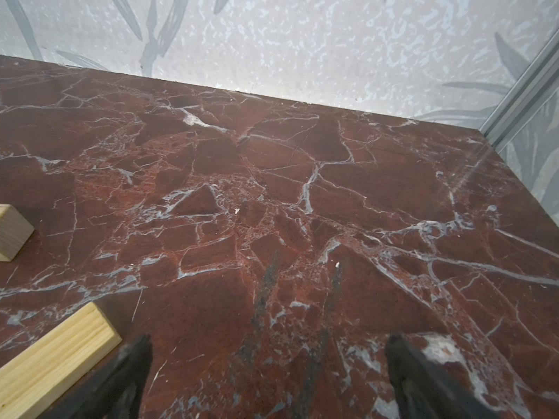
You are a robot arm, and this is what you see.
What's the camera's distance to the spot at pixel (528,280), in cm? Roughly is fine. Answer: 22cm
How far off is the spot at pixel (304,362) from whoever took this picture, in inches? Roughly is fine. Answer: 6in
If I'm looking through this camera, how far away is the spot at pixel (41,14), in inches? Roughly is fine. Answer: 14in
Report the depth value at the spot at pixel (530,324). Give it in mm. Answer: 196mm
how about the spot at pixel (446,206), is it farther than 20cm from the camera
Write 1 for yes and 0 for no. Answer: 1
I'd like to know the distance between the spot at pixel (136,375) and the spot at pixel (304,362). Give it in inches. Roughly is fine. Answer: 4in
